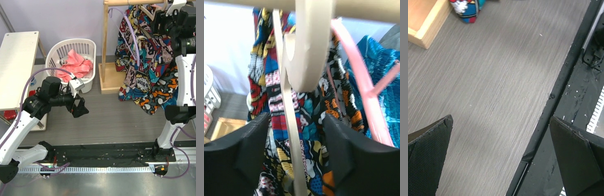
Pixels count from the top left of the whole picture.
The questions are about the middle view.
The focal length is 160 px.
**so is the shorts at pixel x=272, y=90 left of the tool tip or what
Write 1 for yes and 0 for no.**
1

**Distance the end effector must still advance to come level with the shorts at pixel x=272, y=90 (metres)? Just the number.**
0.056

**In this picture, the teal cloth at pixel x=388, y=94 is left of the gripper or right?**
right

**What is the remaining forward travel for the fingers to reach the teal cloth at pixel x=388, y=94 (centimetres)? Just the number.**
9.5

